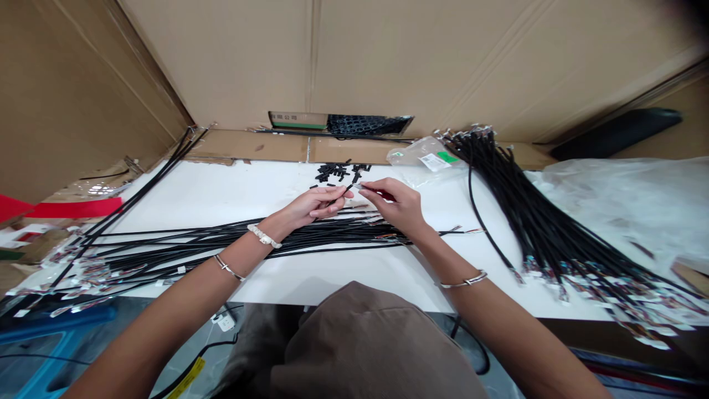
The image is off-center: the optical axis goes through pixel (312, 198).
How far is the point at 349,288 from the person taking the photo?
0.198m

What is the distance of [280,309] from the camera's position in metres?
0.381

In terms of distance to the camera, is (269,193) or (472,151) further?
(472,151)

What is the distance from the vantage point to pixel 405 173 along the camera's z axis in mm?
425

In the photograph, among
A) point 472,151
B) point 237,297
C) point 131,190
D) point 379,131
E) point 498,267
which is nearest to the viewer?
point 237,297

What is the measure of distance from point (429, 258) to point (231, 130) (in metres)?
0.628

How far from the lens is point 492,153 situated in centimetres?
43.0

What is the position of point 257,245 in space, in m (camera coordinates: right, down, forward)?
(-0.076, 0.086, 0.238)

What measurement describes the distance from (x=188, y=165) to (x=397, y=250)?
1.698 feet

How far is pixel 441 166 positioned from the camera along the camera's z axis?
0.426m

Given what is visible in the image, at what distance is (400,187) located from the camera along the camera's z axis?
0.237m

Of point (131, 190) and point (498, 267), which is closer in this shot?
point (498, 267)

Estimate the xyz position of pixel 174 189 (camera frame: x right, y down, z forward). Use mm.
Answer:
(-290, -23, 366)

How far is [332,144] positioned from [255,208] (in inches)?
13.28

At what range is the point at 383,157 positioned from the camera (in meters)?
0.466

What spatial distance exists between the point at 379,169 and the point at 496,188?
0.258 metres

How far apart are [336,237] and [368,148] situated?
36.5 centimetres

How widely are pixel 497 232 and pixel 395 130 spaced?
43.8cm

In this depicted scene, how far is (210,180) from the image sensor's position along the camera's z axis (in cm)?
39.1

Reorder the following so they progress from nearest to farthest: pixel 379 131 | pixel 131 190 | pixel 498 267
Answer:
pixel 498 267 < pixel 131 190 < pixel 379 131

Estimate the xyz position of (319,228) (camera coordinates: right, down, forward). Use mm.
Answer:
(12, 70, 299)

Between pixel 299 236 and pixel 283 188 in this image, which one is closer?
pixel 299 236

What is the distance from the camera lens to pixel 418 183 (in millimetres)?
409
